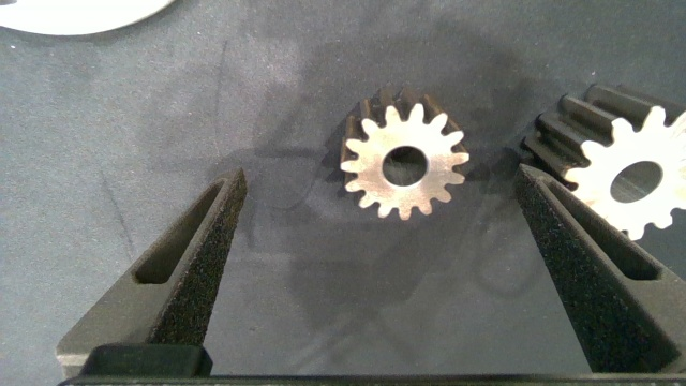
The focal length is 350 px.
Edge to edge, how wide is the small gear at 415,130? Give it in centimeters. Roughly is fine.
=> 4 centimeters, roughly.
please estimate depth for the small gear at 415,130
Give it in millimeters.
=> About 106 millimeters from the camera.
